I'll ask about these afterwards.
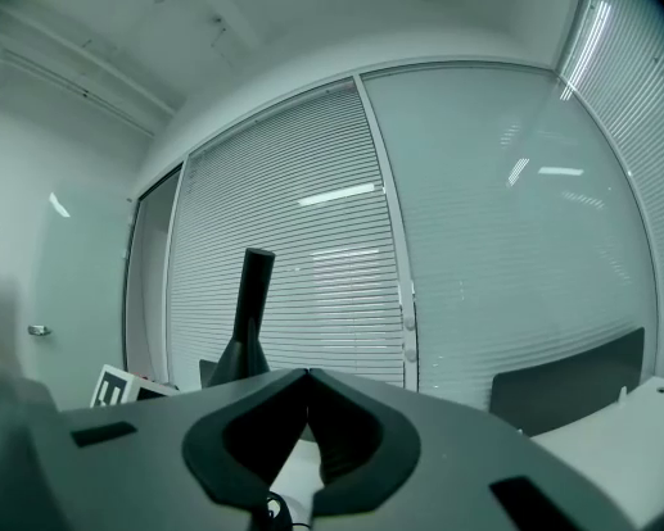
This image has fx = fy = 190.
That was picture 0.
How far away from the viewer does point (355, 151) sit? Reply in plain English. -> It's 28.4 inches away.
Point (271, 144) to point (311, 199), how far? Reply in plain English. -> Just about 17.3 inches.
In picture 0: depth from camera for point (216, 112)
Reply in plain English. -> Maybe 43.4 inches.
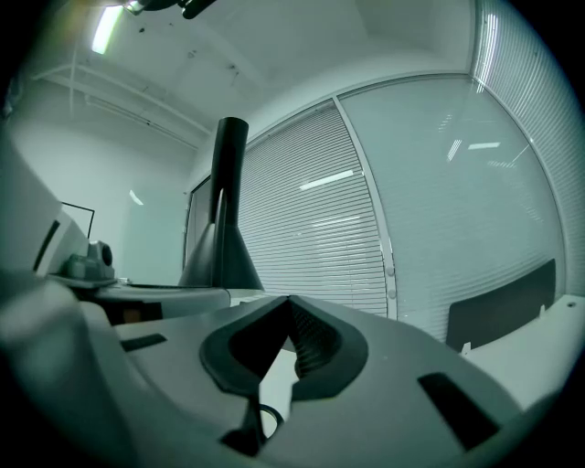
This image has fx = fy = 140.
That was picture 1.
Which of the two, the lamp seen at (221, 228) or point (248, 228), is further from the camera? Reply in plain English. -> The more distant is point (248, 228).
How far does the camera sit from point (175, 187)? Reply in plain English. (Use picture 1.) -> It's 64.7 inches away.
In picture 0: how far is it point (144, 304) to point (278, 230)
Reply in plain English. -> ~72.9 inches
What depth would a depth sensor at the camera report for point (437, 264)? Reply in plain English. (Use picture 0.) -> Somewhere near 21.9 inches.
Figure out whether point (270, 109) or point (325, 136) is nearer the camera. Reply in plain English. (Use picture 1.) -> It's point (325, 136).
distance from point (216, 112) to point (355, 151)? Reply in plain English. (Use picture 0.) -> Somewhere around 48.7 inches.
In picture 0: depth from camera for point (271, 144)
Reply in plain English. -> The camera is 34.2 inches from point (271, 144).
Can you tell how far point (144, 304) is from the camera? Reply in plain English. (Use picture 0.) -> I'd say 55.6 inches.
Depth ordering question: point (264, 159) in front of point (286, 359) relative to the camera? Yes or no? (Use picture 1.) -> no
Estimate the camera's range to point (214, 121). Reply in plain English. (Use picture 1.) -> Its depth is about 69.9 inches.
